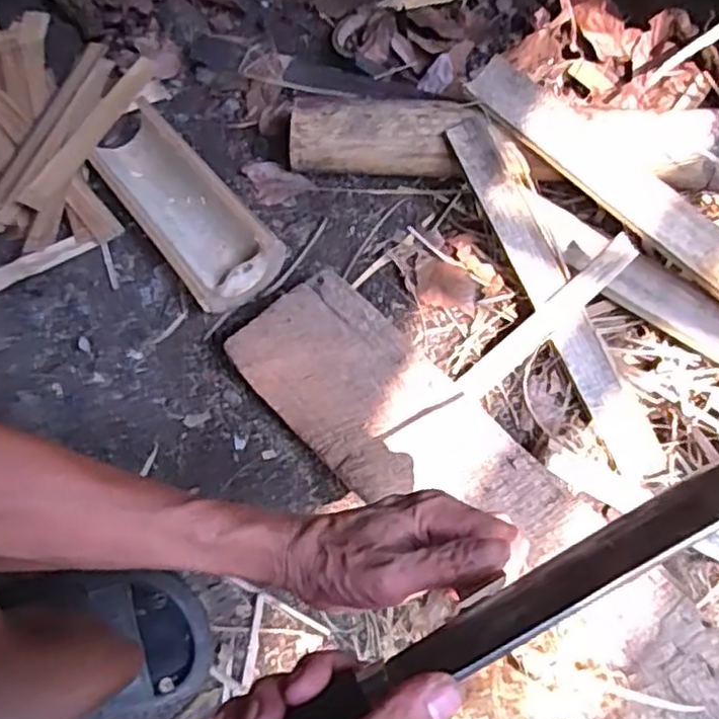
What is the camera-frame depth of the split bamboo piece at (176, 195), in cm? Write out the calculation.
Edge pixels: (107, 143), (256, 297)
True span across the line of sight ≈ 20.2 cm
Span in the image = sqrt((256 - 107)^2 + (297 - 143)^2) = 214 px
Focal length ≈ 710 px
Depth = focal length * true span / span in the image = 710 * 20.2 / 214 = 67.0 cm
